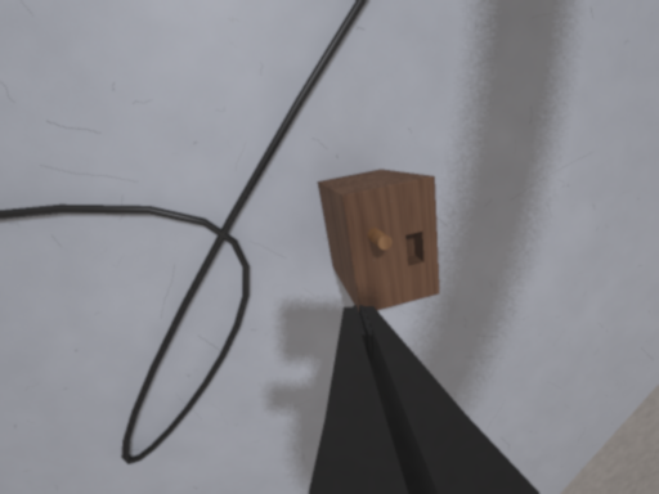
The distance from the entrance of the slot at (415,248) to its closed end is 1.1 cm.
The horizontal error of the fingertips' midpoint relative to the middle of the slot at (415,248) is 4.6 cm.
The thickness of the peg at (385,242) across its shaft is 0.7 cm.
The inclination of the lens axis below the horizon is 69°.
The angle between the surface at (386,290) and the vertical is 90°.
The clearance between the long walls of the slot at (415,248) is 1.0 cm.
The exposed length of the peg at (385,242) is 1.5 cm.
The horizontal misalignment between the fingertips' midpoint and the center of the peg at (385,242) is 3.1 cm.
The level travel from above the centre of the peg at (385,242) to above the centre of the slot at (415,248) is 2.5 cm.
